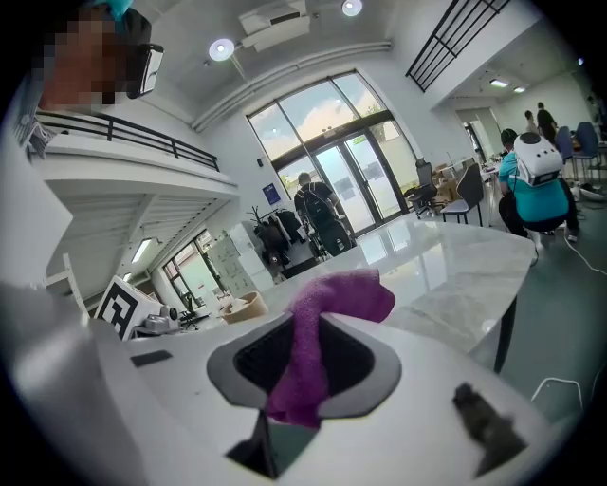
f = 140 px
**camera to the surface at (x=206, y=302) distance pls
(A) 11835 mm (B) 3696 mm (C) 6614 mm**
B

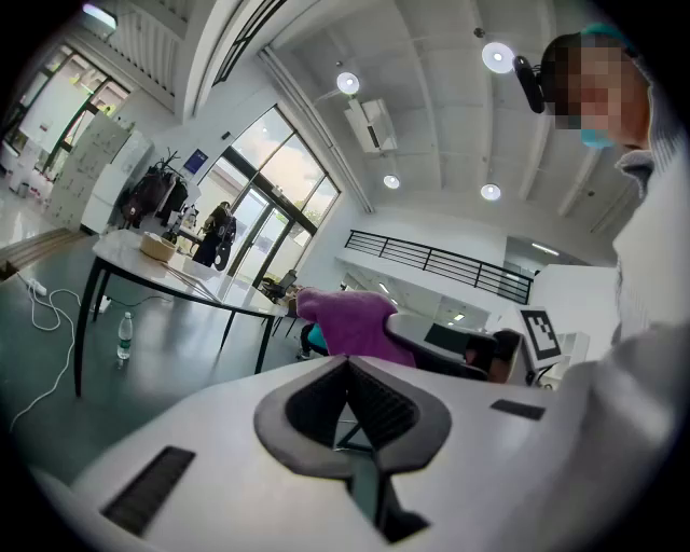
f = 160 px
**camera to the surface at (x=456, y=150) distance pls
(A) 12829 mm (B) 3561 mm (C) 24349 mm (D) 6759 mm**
B

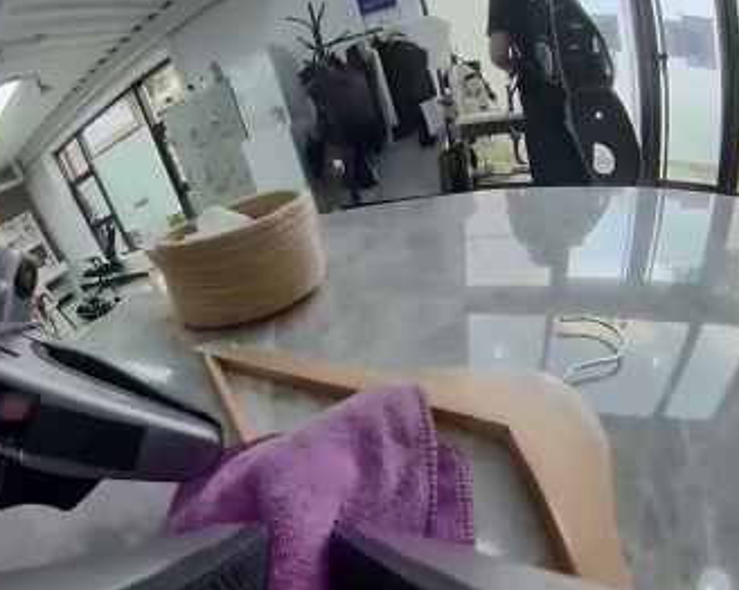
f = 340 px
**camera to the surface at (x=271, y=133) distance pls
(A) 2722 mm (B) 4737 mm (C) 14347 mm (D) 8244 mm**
A

